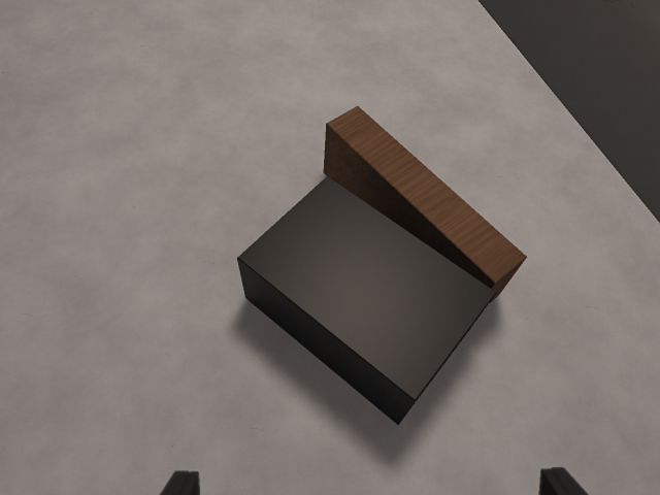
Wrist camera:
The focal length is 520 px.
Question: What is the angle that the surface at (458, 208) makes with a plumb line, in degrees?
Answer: 90

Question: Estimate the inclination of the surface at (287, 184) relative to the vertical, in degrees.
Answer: 90

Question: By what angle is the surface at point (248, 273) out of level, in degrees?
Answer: 89

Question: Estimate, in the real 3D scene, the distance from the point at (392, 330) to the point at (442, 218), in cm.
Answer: 11

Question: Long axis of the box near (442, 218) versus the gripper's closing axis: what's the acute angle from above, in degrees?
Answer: 51

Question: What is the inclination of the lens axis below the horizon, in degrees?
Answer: 59

